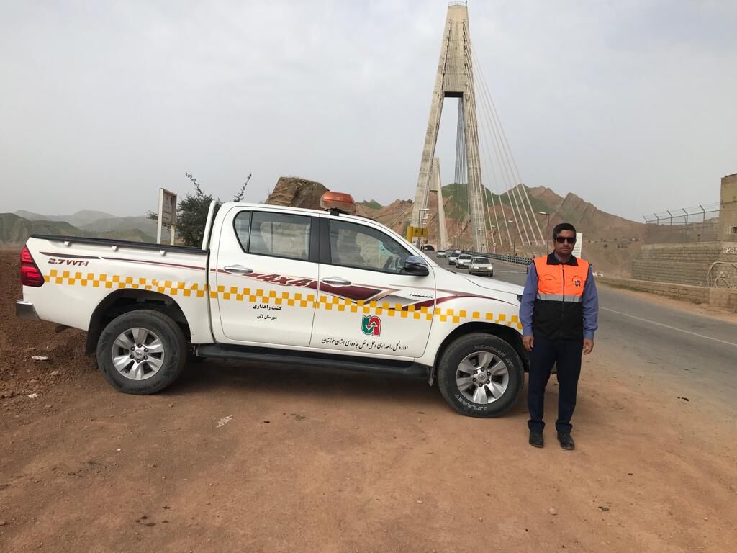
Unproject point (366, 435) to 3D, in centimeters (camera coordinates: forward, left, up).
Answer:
(405, 2, -133)

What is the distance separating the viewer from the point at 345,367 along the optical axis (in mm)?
4629

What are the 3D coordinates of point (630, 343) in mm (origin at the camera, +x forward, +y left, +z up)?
(9500, -5144, -1319)

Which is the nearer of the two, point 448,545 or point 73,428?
point 448,545

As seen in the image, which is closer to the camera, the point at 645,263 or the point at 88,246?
the point at 88,246

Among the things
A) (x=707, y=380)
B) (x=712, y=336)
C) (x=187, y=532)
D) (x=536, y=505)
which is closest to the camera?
(x=187, y=532)

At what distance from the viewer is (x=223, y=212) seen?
4.91 metres

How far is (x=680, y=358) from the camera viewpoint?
8.35m

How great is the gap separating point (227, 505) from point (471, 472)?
1.68 meters

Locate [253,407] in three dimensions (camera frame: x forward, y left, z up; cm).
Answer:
(458, 108, -124)

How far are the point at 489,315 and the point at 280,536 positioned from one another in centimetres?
278

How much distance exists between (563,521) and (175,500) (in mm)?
2322

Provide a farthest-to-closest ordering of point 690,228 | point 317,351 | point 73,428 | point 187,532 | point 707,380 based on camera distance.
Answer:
point 690,228 → point 707,380 → point 317,351 → point 73,428 → point 187,532

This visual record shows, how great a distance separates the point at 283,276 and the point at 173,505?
2237 mm

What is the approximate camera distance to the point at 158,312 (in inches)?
187

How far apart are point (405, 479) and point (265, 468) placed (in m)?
0.97

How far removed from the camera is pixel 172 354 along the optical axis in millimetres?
4648

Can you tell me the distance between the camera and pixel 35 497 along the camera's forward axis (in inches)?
112

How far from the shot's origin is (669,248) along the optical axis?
2858cm

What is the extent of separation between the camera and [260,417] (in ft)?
14.2

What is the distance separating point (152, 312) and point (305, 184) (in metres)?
14.4

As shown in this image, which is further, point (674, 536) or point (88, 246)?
point (88, 246)

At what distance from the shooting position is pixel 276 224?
4836mm
